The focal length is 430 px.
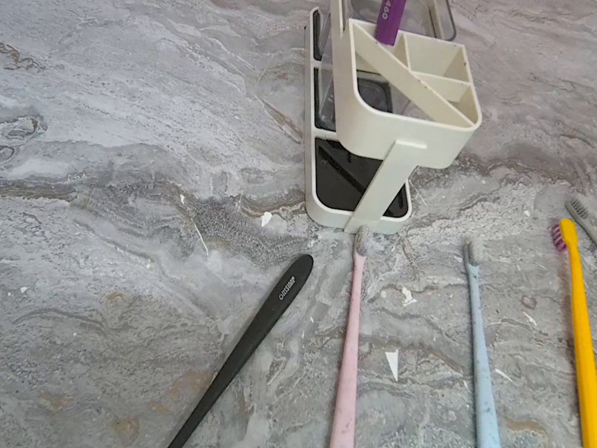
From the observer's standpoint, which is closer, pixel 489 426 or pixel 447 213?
pixel 489 426

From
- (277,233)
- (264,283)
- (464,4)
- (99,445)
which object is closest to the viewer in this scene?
(99,445)

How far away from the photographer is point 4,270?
0.26 meters

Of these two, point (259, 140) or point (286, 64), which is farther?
point (286, 64)

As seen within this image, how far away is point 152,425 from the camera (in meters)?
0.24

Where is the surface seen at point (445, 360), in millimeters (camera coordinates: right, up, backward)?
(103, -90, -294)

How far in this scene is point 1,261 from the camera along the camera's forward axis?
0.27m

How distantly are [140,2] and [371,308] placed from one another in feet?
1.09

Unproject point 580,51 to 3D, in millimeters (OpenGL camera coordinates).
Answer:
(357, 203, -533)

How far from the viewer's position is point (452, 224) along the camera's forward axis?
353mm

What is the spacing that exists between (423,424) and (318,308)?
0.10m

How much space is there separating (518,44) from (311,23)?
26.8 centimetres

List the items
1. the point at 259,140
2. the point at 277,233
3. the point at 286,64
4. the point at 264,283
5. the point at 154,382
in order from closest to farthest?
the point at 154,382
the point at 264,283
the point at 277,233
the point at 259,140
the point at 286,64

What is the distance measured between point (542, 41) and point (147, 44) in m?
0.46

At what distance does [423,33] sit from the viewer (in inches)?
11.91

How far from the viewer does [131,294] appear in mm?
272

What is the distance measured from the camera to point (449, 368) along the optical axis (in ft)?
0.96

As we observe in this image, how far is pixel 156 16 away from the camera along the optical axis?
397mm

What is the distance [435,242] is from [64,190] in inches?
10.89

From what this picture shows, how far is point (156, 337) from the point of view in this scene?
0.26m

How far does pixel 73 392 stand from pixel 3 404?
0.03 metres

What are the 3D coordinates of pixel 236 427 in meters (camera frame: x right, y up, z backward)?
(-0.036, -0.112, -0.248)

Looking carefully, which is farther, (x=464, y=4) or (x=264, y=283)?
(x=464, y=4)
